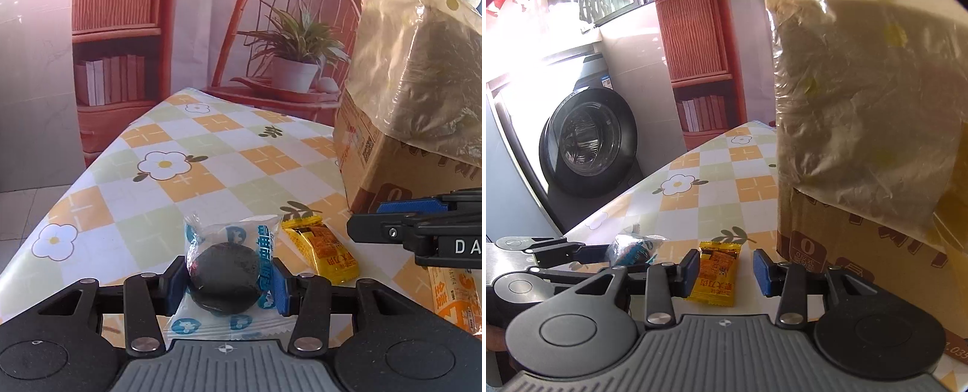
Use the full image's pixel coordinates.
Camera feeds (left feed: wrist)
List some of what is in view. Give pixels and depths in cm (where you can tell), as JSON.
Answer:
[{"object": "orange snack packet", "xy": [457, 299]}, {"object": "cardboard box", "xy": [380, 169], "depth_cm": 22.1}, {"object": "dark round cake", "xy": [224, 276], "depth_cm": 13.4}, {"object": "printed backdrop", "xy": [269, 29], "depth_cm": 55.6}, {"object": "translucent plastic bag", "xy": [435, 66], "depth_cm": 15.6}, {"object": "table", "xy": [165, 184], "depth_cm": 25.8}]

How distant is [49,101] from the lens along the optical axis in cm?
72.8

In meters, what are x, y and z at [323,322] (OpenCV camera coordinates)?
(0.024, 0.035, 0.070)

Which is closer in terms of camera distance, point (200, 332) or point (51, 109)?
point (200, 332)

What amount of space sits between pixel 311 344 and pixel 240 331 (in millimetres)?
86

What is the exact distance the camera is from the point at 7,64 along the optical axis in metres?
0.581

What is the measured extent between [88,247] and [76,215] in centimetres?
4.1

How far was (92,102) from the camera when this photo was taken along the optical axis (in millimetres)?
506

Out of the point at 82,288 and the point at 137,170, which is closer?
the point at 82,288

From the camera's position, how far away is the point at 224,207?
0.806 feet

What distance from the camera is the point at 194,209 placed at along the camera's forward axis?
23.7 centimetres

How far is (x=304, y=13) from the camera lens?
0.554 metres

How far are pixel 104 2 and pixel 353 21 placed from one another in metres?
0.620

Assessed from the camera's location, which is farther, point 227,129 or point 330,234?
point 227,129

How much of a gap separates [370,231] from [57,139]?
1.020 m

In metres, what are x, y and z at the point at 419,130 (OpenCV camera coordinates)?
(0.148, -0.054, 0.190)

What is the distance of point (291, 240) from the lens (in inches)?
8.88

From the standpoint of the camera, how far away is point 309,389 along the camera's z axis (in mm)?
46
